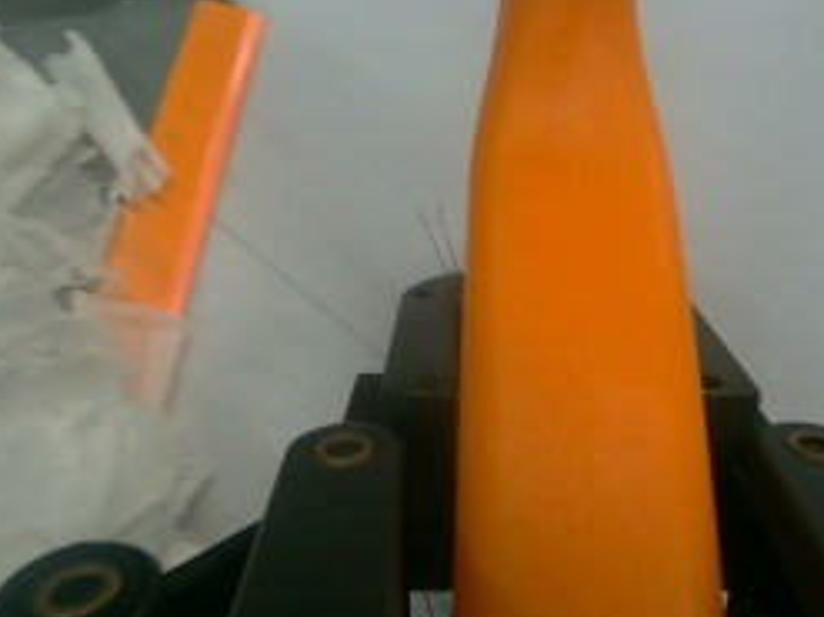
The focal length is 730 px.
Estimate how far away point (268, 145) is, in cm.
17.2
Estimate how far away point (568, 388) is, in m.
0.072
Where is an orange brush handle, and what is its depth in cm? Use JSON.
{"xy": [588, 615], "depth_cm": 6.3}
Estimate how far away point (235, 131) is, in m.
0.174
